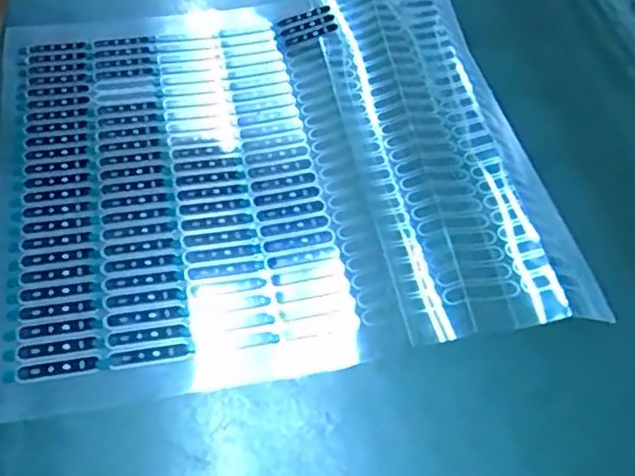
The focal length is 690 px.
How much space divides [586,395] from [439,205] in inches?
3.94

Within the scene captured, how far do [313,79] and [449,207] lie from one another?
114 millimetres

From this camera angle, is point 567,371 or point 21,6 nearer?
point 567,371

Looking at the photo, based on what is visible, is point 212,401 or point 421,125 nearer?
point 212,401

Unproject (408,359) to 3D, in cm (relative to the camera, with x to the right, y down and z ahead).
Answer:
(3.7, 4.9, 29.3)

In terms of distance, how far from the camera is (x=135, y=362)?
28.7cm

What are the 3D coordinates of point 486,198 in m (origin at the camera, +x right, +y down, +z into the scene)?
(0.079, -0.019, 0.331)

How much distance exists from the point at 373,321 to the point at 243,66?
172 mm

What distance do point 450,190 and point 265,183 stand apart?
0.090m

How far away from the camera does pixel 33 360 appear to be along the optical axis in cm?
28.1

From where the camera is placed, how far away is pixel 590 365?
304 mm

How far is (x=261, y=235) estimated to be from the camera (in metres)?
0.329

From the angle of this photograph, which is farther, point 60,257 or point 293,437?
point 60,257

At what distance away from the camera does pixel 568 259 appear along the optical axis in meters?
0.327

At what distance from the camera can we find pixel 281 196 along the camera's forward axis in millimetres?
342

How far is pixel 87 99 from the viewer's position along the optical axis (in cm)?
36.8

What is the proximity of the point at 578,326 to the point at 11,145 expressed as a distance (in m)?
0.282

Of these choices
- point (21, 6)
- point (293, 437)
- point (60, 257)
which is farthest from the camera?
point (21, 6)

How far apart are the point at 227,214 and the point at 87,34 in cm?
15.7

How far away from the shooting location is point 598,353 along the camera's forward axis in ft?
1.011

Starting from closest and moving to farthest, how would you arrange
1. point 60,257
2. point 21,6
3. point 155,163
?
point 60,257 → point 155,163 → point 21,6

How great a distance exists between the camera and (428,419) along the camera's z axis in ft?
0.937

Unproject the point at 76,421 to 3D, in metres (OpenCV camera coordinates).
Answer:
(-0.095, 0.072, 0.272)
